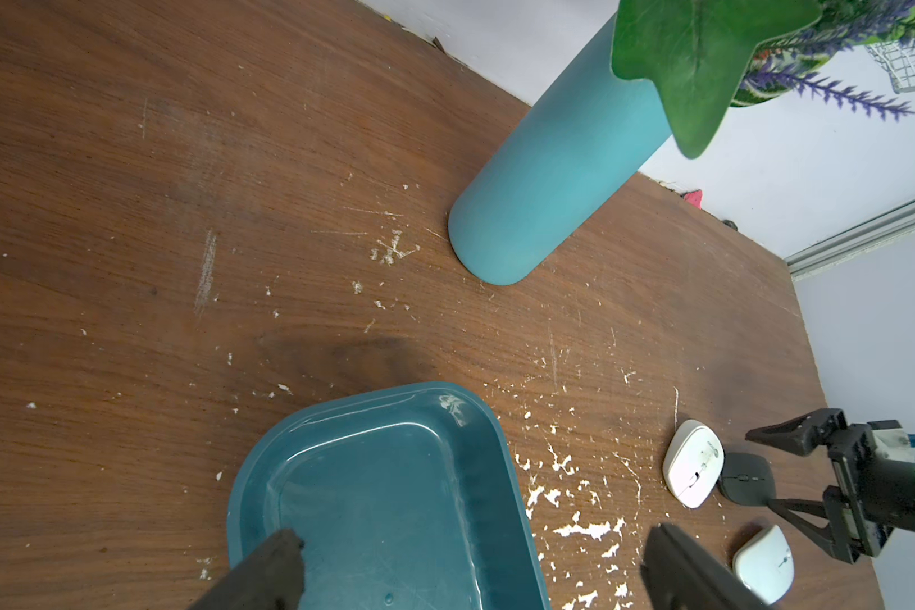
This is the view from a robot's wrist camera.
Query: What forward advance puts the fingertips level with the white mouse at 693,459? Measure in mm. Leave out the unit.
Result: 245
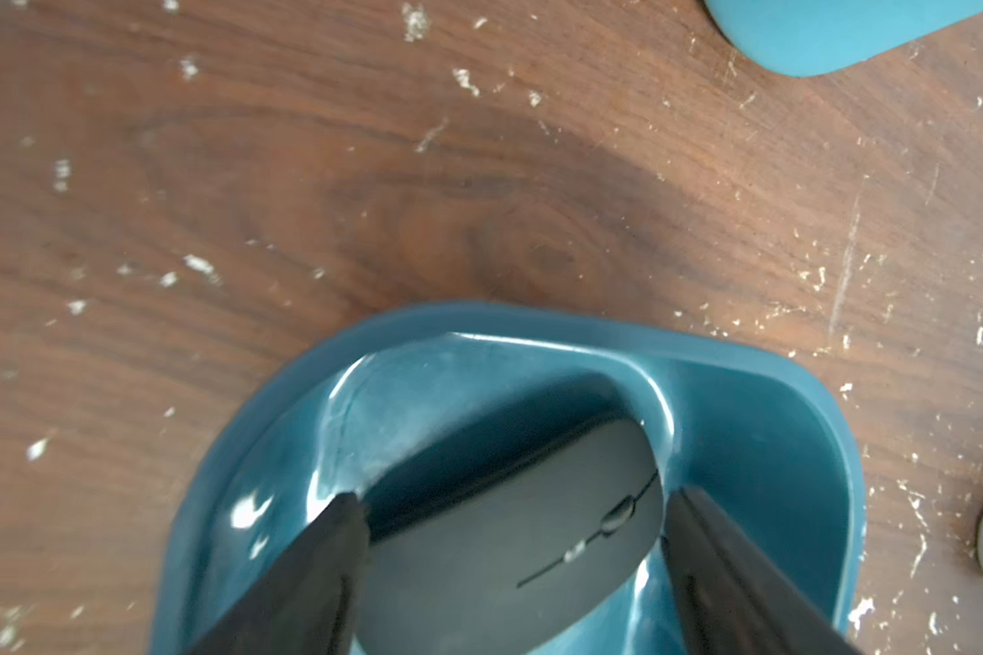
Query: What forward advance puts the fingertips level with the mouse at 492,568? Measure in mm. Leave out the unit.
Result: 15
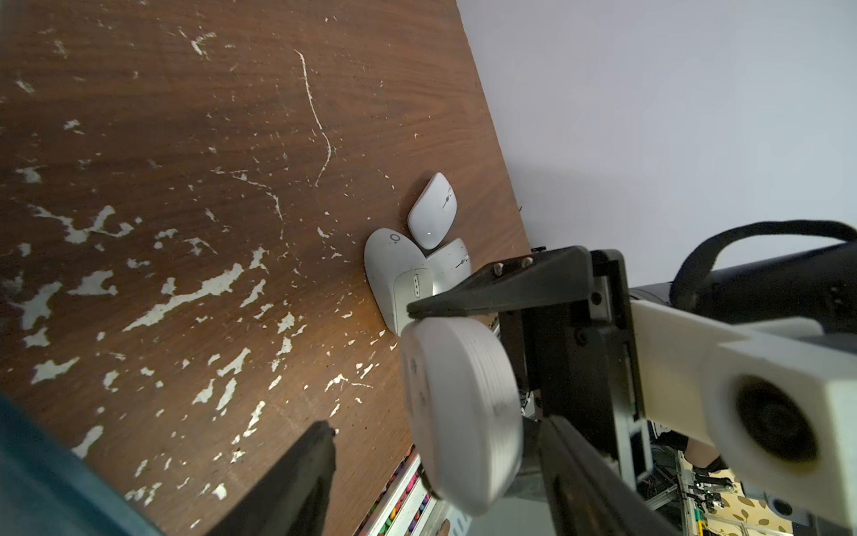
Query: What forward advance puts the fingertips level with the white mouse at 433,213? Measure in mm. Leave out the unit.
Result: 294
